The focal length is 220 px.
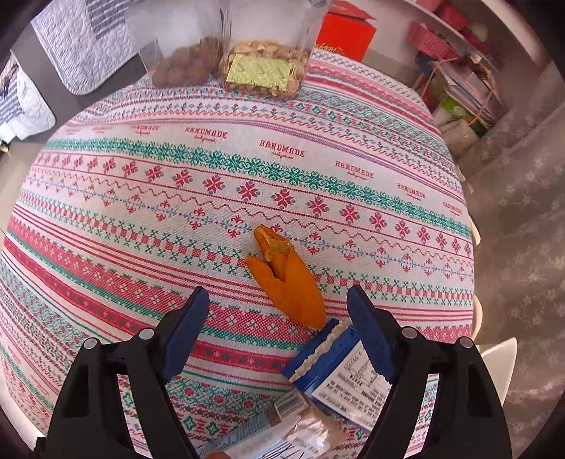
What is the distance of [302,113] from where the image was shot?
19.9 cm

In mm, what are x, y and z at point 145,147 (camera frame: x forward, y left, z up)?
(168, 128, 83)

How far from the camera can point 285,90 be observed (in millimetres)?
191

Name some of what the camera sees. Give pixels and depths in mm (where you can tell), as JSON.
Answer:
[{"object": "brown wrapper", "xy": [283, 424]}, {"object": "striped quilt", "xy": [81, 42]}, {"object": "blue-and-white box", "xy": [339, 374], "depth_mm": 119}, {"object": "patterned tablecloth", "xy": [247, 159], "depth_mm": 177}, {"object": "orange peel", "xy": [286, 279], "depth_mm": 138}]

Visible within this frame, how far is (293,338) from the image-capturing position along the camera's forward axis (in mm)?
142

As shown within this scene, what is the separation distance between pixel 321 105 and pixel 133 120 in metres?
0.21

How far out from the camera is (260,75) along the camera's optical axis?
18.4 cm

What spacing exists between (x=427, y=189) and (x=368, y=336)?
0.20 meters

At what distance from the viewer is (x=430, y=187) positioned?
20.2 cm

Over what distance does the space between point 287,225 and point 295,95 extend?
149 millimetres

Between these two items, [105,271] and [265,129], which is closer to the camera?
[105,271]

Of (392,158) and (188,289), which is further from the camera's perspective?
(392,158)

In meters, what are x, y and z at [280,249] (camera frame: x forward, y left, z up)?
(0.146, -0.001, -0.010)

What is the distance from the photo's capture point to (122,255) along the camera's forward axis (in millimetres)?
139

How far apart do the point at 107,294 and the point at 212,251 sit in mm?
98

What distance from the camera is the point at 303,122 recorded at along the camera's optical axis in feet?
0.64

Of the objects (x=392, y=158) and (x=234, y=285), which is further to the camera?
(x=392, y=158)

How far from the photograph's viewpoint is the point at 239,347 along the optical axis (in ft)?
0.44
